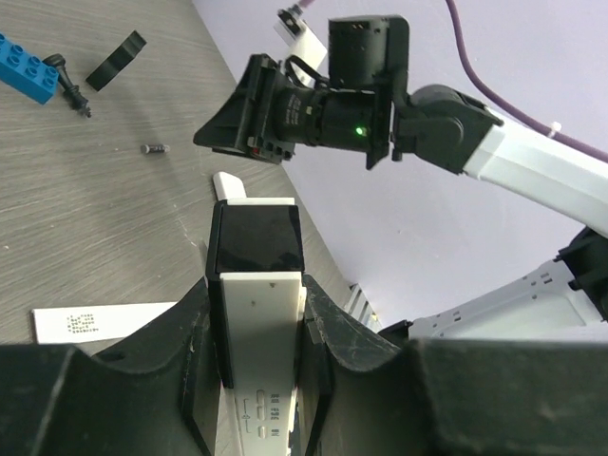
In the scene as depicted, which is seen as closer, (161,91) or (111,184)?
(111,184)

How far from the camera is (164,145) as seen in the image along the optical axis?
0.50 metres

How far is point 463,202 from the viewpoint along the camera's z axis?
77.8 cm

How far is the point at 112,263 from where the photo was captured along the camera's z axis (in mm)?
365

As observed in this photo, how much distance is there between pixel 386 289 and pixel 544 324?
0.41 meters

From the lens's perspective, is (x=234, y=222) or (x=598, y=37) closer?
(x=234, y=222)

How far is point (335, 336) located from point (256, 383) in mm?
51

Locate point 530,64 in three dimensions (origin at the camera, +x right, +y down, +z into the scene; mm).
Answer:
(362, -264, 693)

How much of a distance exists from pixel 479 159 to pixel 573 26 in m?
0.45

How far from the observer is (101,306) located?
33.3cm

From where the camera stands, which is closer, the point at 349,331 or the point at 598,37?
the point at 349,331

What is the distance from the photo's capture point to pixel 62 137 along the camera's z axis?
0.38 metres

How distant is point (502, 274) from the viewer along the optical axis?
794 millimetres

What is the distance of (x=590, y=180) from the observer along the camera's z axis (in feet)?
1.26

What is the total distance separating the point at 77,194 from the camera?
0.36 meters

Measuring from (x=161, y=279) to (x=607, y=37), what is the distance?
730 millimetres

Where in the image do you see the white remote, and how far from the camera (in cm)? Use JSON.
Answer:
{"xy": [255, 250], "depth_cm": 10.5}

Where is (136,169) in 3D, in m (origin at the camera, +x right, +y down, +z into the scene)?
(-0.190, -0.066, 0.448)
